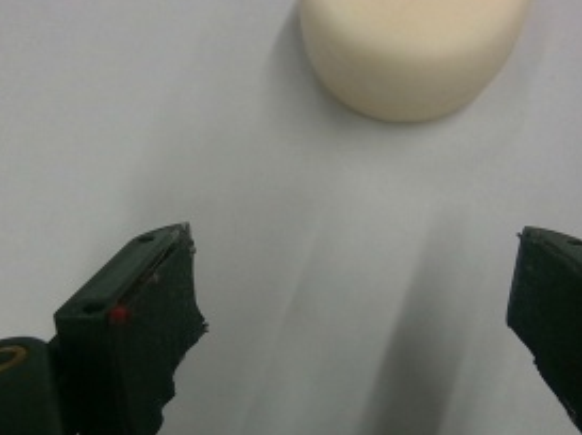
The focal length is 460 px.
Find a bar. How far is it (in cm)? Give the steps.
Location: (414, 41)
Edge pixels: (308, 53), (508, 53)
Size in pixels = 508 - 308 = 200 px
True size ≈ 5.6 cm
Depth = focal length × true size / size in pixels = 460 × 5.6 / 200 = 12.9 cm
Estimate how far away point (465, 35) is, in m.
0.118
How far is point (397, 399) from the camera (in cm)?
13.2
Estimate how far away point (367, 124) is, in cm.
15.5
